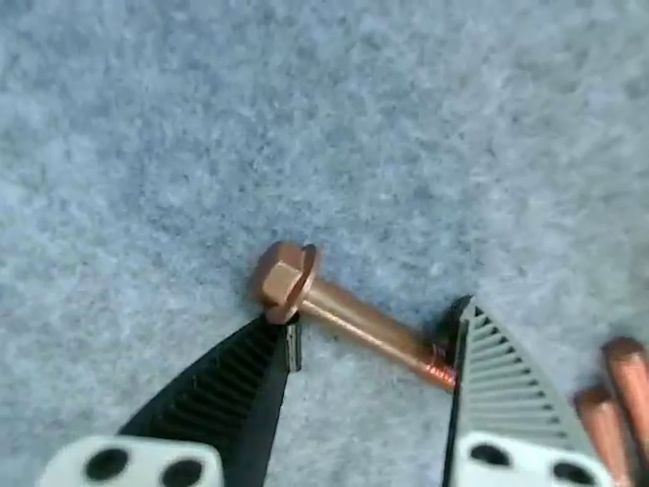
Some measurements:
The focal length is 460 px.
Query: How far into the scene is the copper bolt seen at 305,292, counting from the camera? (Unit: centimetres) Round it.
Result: That's 10 cm.
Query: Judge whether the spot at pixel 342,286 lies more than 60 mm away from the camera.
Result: Yes
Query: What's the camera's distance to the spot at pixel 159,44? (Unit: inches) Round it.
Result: I'd estimate 4 in.
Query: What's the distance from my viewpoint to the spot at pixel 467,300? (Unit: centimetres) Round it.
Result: 11 cm, roughly.
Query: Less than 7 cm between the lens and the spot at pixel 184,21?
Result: No
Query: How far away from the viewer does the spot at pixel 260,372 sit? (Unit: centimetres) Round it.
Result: It's roughly 10 cm from the lens.
